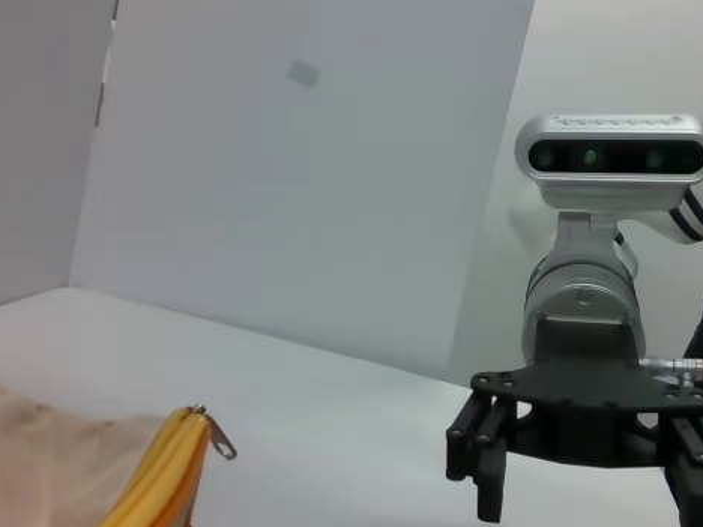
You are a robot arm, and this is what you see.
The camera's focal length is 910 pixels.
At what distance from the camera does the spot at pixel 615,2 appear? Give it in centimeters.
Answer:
150.8 cm
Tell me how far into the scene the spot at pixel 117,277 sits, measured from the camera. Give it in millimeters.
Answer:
979 mm
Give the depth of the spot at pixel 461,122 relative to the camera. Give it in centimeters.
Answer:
90.9 cm
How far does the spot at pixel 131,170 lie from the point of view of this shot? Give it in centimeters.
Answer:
96.0 cm
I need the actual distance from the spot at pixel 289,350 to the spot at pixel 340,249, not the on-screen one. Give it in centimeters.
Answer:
11.7 cm
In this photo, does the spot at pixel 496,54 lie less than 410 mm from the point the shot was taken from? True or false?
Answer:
false
